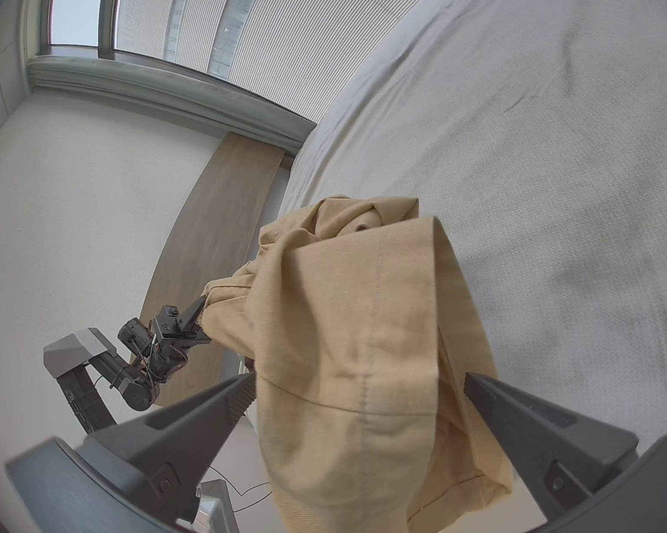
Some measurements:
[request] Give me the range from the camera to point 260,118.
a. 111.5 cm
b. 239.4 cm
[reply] a.
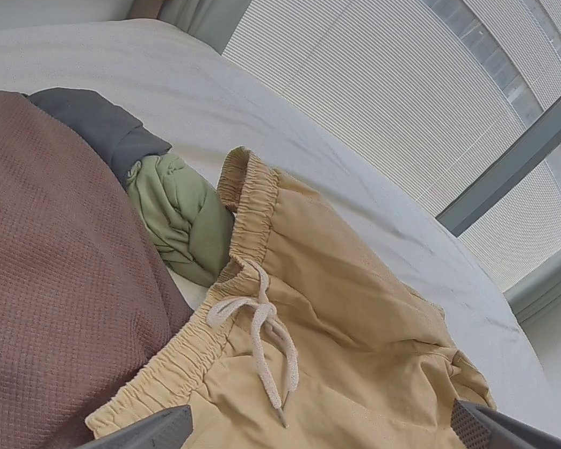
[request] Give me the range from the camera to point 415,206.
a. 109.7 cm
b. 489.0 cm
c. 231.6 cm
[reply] a.
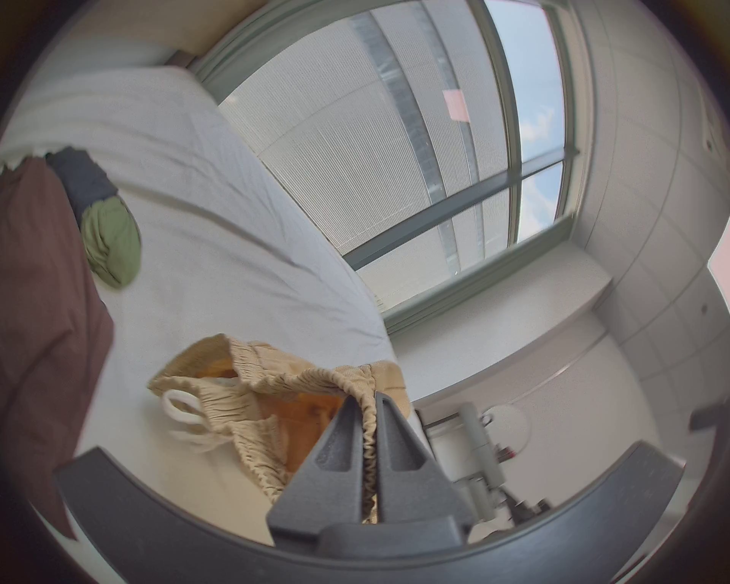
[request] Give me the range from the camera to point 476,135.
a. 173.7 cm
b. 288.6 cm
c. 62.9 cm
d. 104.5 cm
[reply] d.
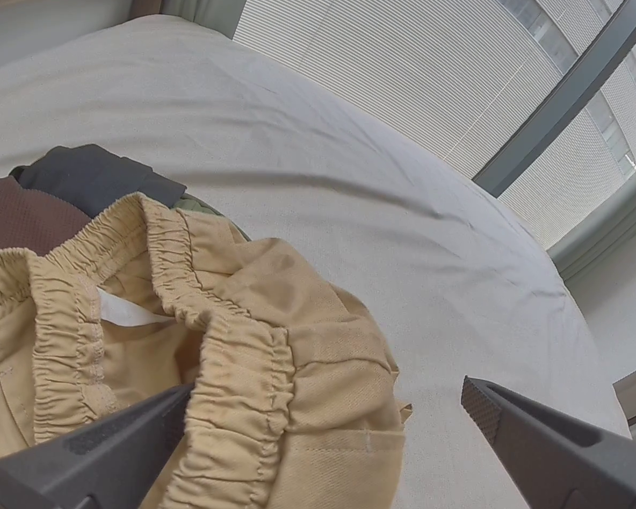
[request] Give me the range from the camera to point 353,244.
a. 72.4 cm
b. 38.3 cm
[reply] b.
